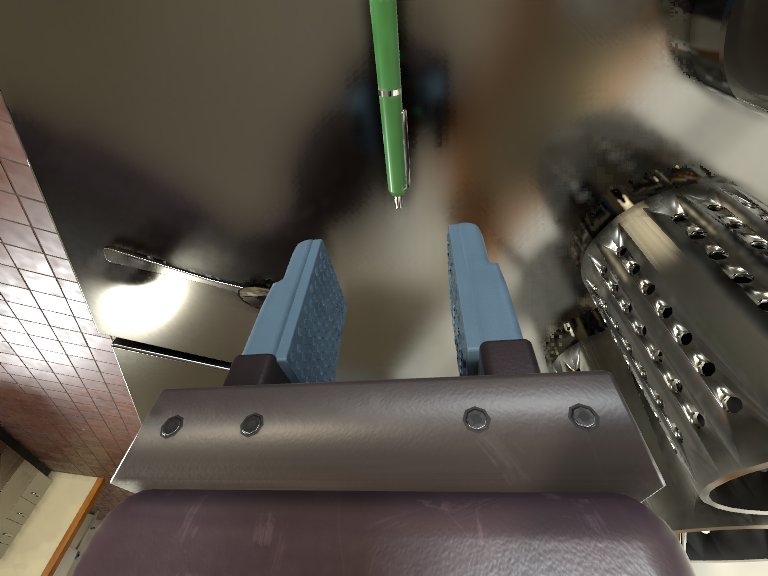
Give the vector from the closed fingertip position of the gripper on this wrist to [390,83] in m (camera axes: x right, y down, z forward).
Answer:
(0.000, -0.079, 0.009)

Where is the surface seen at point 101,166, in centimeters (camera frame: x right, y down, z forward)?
(-15.6, -6.7, 18.4)

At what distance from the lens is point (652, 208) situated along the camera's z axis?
0.18m

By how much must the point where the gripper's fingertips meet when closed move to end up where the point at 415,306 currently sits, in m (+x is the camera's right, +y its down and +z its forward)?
(0.021, 0.021, 0.122)

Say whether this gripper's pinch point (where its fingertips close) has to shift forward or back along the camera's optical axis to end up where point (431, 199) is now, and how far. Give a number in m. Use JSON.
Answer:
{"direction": "forward", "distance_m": 0.057}

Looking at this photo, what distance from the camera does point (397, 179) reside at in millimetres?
170

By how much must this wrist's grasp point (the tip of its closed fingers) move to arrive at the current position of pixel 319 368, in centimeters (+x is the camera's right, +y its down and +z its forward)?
(-2.4, 3.3, -2.4)

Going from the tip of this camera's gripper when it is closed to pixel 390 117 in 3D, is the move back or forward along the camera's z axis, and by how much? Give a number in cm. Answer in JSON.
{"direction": "forward", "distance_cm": 1.8}

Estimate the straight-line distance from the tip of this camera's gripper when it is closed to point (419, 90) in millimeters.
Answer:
85

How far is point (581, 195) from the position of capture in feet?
0.60

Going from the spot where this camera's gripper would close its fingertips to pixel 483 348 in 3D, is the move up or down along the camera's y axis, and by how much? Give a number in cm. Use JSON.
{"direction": "down", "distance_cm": 2.1}

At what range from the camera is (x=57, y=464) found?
12.130 feet

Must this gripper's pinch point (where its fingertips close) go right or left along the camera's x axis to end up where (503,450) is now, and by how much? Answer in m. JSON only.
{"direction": "right", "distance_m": 0.017}

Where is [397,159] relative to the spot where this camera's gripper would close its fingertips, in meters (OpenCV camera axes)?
(0.004, -0.056, 0.032)

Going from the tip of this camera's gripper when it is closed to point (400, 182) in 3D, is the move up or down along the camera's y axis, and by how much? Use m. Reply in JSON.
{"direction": "up", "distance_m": 0.048}

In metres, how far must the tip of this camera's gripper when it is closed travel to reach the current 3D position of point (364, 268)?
0.10

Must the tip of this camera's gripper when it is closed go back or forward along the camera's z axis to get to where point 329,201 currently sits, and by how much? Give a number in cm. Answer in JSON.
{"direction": "forward", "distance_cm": 6.1}

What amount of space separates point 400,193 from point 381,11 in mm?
75
